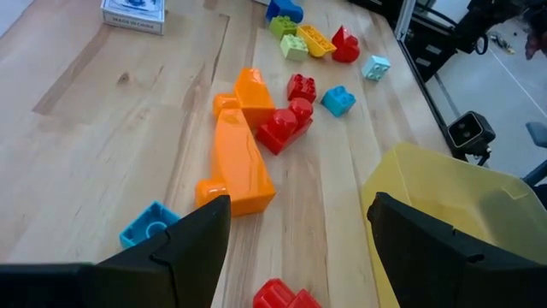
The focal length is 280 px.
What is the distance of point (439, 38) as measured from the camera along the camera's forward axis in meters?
0.74

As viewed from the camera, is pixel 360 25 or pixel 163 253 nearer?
pixel 163 253

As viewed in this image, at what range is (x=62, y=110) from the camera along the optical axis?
0.23 m

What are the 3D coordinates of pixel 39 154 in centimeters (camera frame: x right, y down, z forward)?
(-17.8, -0.3, 20.6)

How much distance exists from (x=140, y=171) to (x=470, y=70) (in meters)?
4.02

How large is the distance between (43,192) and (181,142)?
0.11 meters

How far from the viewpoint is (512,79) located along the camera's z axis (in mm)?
3442

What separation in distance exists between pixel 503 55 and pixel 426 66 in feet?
13.30

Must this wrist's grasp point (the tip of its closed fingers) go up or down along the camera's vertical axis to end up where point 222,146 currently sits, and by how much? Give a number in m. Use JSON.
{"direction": "up", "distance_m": 0.028}

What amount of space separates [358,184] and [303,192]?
0.07 metres

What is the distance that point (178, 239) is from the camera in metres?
0.07

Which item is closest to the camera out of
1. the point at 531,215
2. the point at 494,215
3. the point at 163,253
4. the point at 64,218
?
the point at 163,253

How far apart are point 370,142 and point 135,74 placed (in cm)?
28.7

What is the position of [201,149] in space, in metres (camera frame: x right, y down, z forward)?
(-0.070, -0.007, 0.260)

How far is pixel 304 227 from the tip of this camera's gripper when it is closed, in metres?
0.15

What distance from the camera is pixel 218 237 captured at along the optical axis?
8.9cm

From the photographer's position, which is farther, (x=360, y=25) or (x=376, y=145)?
(x=360, y=25)

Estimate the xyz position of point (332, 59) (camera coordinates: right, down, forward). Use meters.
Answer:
(0.096, -0.164, 0.462)

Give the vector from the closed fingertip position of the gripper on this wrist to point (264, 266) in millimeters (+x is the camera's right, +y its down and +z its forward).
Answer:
(-19, 67, 108)

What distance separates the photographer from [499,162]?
7.544 feet

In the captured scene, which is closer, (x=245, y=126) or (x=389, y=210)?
(x=389, y=210)

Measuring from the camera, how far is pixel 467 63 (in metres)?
3.35

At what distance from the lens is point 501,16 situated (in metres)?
0.69

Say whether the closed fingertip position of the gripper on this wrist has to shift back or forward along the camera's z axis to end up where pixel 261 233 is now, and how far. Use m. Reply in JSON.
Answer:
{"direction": "forward", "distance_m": 0.123}

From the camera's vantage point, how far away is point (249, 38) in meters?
0.40

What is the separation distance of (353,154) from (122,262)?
11.97 inches

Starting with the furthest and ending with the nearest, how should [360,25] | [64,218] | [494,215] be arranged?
1. [360,25]
2. [494,215]
3. [64,218]
